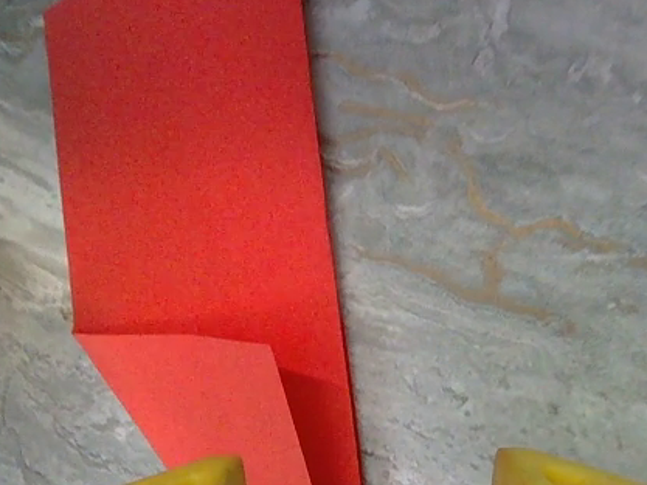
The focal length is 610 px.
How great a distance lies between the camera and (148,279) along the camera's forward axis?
166 mm

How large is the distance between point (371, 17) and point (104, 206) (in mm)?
93

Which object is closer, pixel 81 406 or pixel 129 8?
pixel 129 8

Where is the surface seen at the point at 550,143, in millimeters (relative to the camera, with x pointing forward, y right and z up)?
(109, 42, 18)

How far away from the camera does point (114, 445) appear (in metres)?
0.179

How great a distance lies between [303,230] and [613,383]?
69 mm

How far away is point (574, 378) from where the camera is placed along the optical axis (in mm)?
107

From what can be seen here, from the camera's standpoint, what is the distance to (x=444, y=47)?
0.120 m

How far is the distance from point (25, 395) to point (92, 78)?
10.6cm

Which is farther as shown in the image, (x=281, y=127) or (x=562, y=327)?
(x=281, y=127)

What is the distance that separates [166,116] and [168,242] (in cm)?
3.2

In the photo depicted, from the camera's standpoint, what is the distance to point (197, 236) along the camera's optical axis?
0.506 ft

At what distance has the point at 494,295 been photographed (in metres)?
0.115

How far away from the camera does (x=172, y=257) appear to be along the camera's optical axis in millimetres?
160

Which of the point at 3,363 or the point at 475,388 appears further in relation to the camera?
the point at 3,363

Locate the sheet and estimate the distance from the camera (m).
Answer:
(182, 174), 0.157 m

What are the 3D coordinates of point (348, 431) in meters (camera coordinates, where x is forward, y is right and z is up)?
(0.130, 0.005, -0.041)

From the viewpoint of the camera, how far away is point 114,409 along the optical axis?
0.179 m
